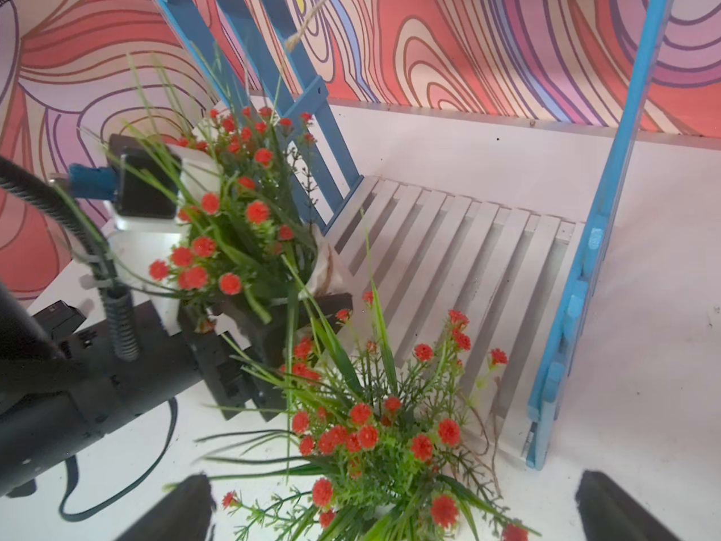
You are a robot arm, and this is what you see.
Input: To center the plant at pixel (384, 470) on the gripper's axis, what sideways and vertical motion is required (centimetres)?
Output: Left: 1 centimetre and down: 7 centimetres
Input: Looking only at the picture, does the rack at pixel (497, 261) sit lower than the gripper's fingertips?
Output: No
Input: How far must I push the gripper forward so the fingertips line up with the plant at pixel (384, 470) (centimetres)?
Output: 6 centimetres
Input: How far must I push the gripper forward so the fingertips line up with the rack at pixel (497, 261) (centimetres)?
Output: 30 centimetres
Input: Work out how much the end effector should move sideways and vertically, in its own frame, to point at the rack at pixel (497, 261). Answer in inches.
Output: Right: 4 inches, then down: 3 inches
